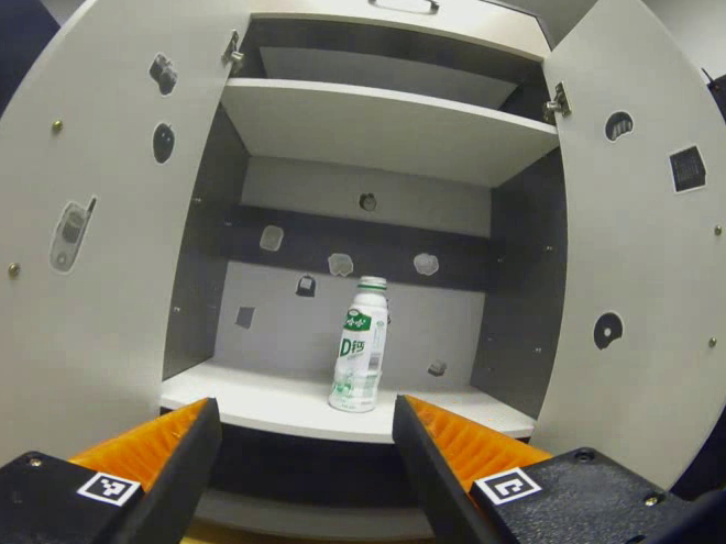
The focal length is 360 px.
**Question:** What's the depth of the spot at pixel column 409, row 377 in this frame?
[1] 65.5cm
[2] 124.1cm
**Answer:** 1

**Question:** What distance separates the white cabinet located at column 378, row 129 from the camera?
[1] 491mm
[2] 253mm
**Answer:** 1

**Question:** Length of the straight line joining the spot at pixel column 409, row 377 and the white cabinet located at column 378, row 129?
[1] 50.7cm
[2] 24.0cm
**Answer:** 1

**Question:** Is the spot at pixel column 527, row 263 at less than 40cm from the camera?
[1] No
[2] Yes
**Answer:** 1

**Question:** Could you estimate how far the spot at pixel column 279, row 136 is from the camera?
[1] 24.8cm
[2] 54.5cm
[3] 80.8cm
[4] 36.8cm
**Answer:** 2

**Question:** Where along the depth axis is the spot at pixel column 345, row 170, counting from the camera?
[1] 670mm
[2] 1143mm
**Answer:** 1

